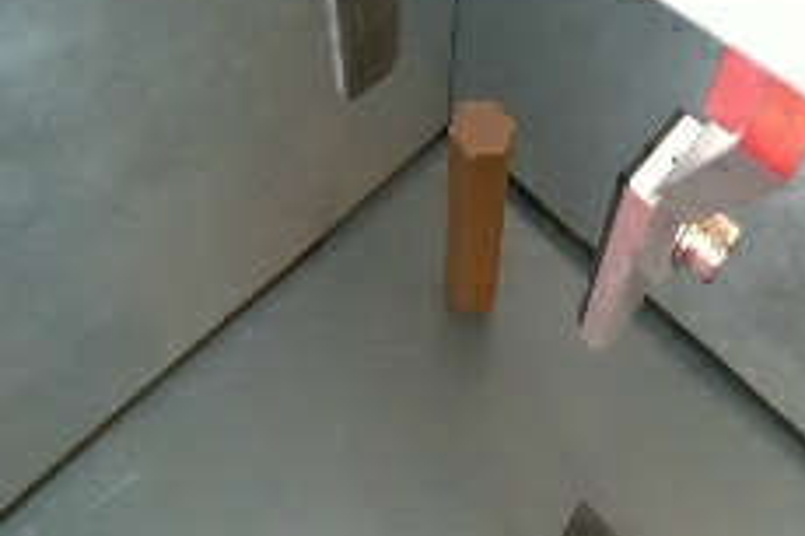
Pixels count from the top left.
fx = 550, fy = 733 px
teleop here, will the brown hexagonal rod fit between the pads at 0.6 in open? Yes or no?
no
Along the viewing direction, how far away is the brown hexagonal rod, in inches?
Depth: 10.5 in.
